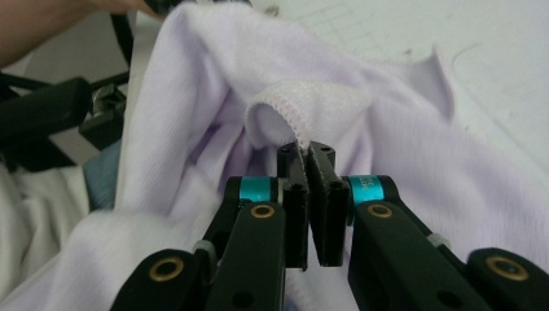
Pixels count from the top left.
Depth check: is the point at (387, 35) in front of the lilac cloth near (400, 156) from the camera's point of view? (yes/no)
no

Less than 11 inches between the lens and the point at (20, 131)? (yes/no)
no

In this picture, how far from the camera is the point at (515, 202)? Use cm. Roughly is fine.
roughly 15 centimeters

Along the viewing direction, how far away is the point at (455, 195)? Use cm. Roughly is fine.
roughly 15 centimeters

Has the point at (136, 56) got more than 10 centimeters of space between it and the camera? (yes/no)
yes

